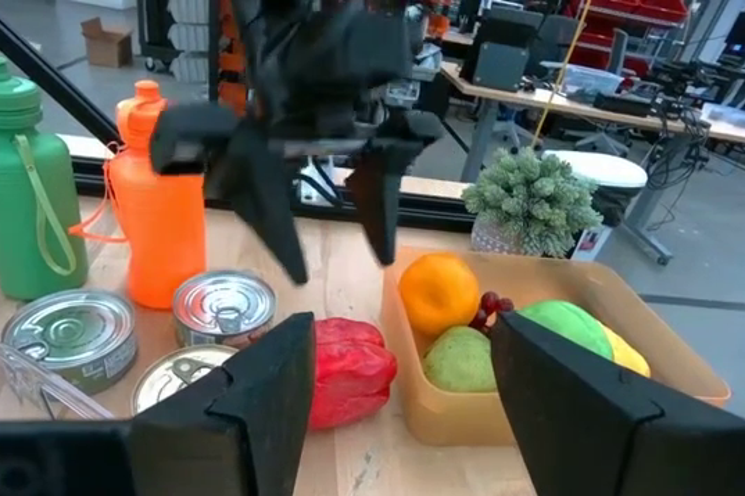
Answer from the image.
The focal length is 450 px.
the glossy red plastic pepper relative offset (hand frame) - 0.8in to the left, 5.0in down and 6.5in forward
